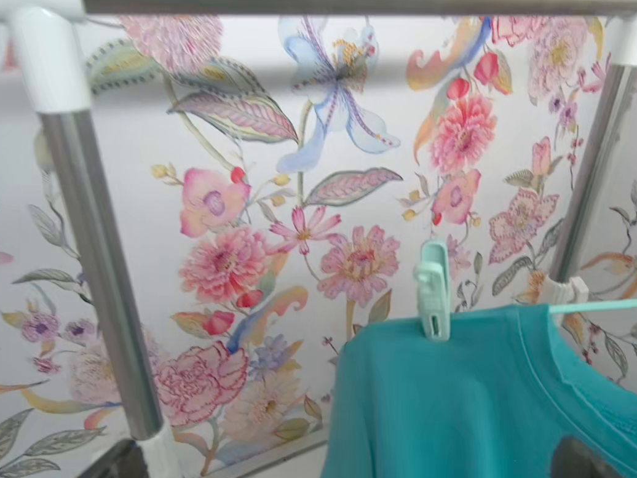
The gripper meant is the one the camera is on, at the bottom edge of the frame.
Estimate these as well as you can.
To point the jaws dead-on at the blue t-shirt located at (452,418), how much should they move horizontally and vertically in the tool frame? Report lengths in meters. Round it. The gripper should go 0.05m to the right and 0.10m down.
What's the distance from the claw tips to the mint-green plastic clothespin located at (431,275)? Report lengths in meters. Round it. The gap is 0.12m.
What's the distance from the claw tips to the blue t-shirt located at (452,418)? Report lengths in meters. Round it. The gap is 0.14m.
